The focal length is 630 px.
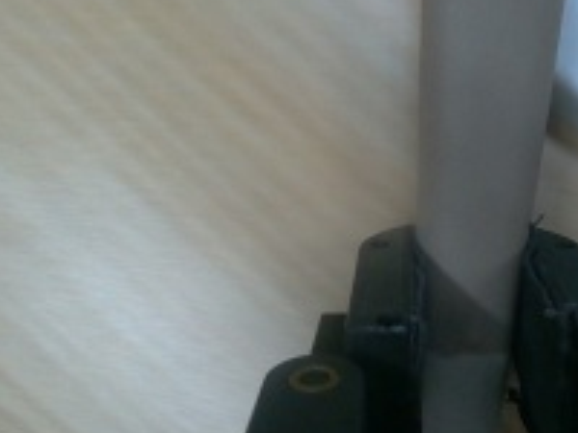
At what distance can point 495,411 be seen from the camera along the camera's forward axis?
0.283 feet

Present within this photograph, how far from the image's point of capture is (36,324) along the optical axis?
0.406 ft

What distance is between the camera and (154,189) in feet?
0.408

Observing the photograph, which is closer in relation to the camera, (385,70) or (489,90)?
(489,90)

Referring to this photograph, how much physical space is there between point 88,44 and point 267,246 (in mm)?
53

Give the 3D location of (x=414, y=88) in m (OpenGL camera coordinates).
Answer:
(0.024, 0.025, -0.119)

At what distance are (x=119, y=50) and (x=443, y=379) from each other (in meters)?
0.088

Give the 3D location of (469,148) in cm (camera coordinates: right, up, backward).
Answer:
(2.2, 0.8, -7.3)

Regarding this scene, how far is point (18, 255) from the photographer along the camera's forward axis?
12.6 cm

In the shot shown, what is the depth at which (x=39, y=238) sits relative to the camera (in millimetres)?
126

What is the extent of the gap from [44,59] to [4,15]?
1.2 centimetres

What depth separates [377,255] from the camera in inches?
3.51

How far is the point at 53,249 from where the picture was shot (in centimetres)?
12.6

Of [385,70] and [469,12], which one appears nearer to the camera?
[469,12]

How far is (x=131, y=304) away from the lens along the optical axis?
0.121 metres

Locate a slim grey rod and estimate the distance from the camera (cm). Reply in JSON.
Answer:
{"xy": [481, 142], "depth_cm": 7.2}

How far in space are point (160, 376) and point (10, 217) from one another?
0.135 ft
